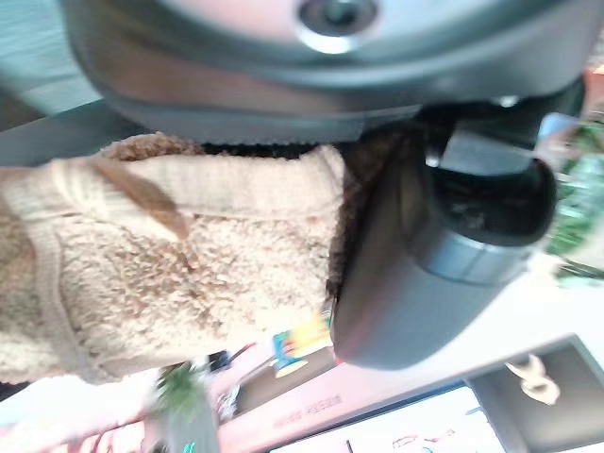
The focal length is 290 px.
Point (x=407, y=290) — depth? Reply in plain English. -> Point (x=407, y=290) is at a depth of 2.6 in.
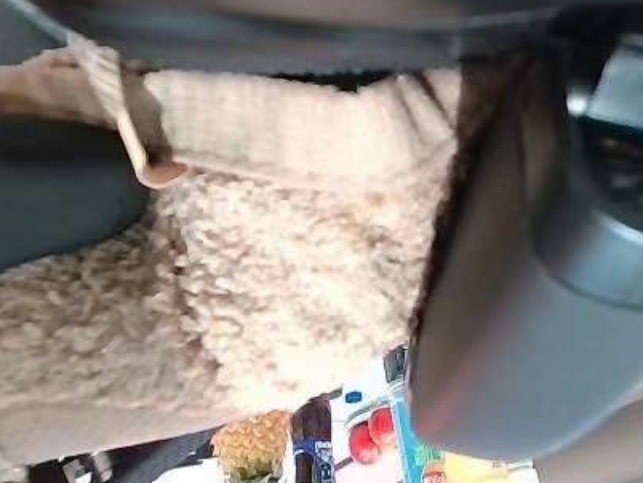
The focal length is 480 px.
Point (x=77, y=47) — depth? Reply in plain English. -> Point (x=77, y=47) is at a depth of 3.4 in.
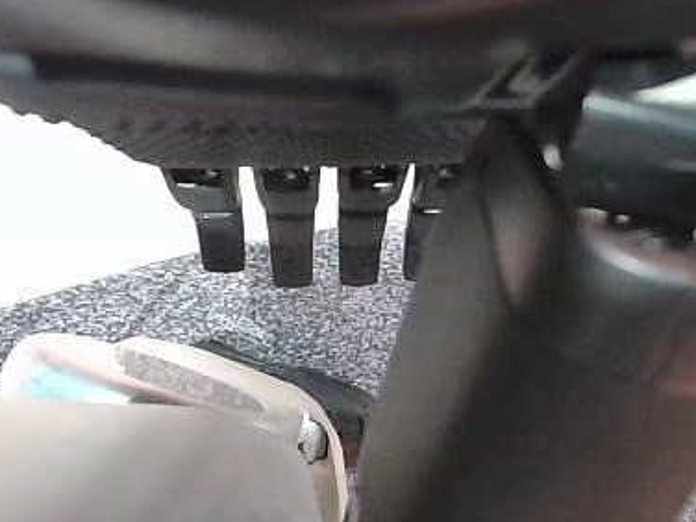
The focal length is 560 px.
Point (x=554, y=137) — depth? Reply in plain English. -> Point (x=554, y=137) is at a depth of 2.3 in.
